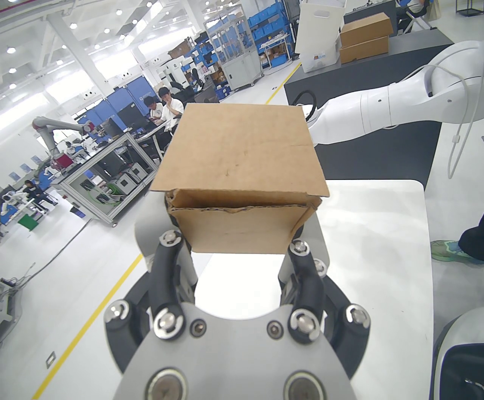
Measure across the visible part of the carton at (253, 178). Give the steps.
True span ≈ 8.4 cm
Endpoints: (155, 177), (325, 180)
Span in pixels = √((325 − 155)² + (180 − 177)²) = 170 px
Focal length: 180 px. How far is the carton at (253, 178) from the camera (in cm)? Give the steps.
Depth = focal length × true span / span in pixels = 180 × 8.4 / 170 = 8.9 cm
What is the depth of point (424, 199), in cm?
47.2
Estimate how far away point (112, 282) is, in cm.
188.6
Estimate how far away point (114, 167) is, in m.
3.237
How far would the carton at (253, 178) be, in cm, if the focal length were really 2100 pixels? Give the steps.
Depth = focal length × true span / span in pixels = 2100 × 8.4 / 170 = 103.8 cm
